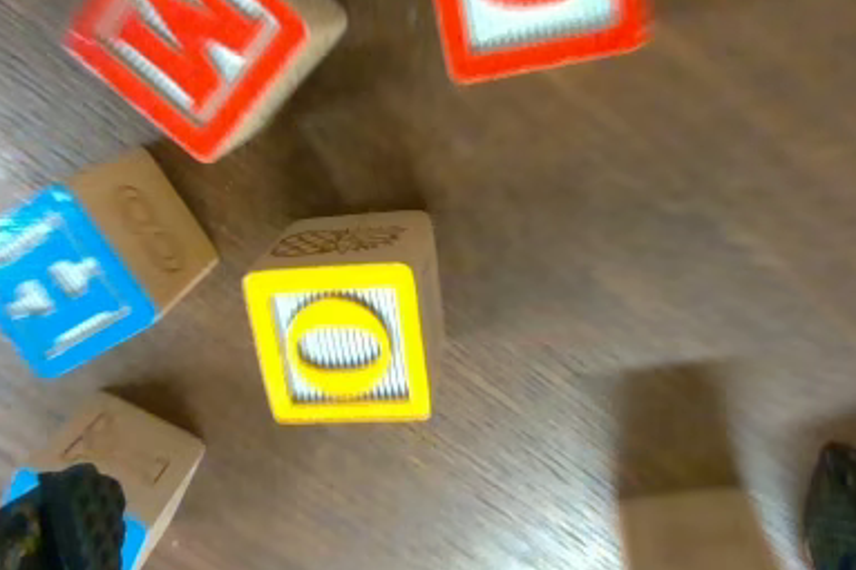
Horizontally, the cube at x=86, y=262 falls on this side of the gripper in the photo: left
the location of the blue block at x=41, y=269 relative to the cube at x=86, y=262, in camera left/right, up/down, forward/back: 1 centimeter to the left, 0 centimeters down and 0 centimeters forward
